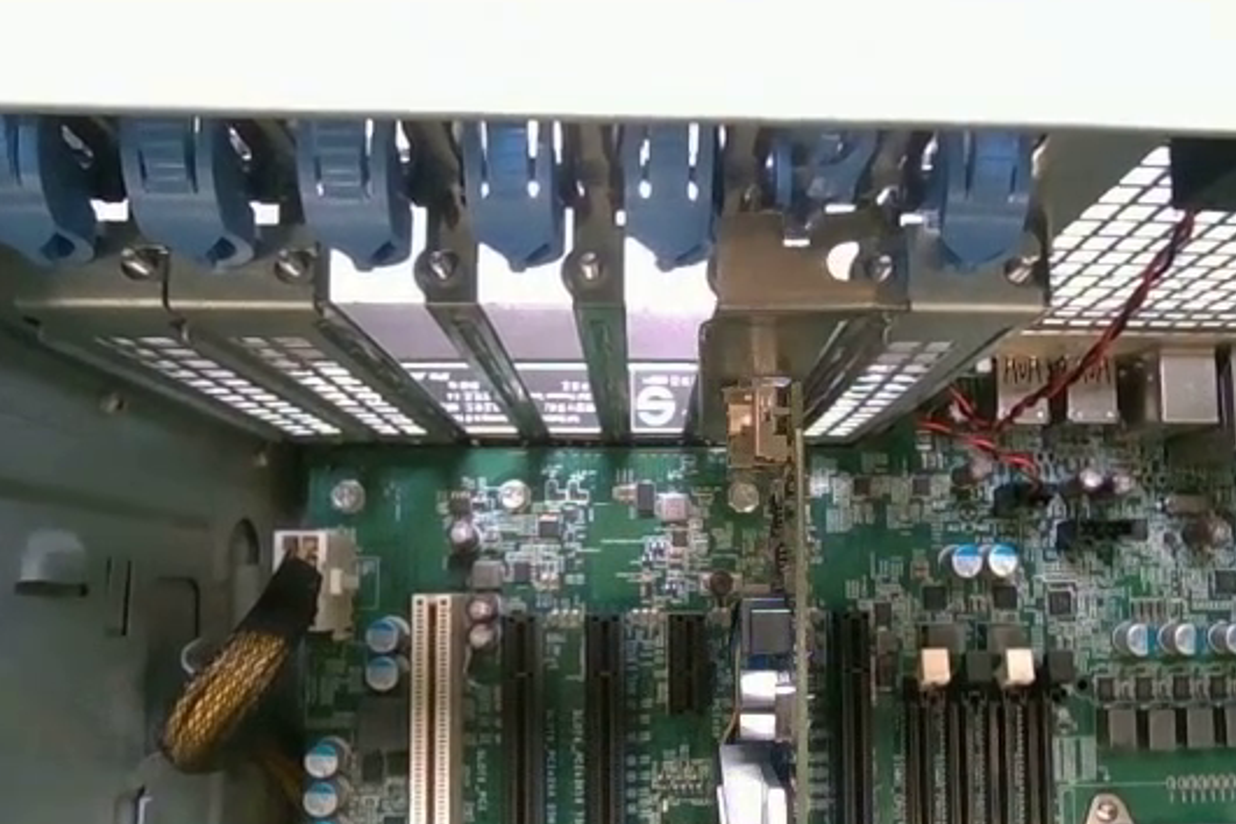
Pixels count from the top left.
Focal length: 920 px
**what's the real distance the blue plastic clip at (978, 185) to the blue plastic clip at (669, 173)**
The distance separating the blue plastic clip at (978, 185) and the blue plastic clip at (669, 173) is roughly 3.9 cm.

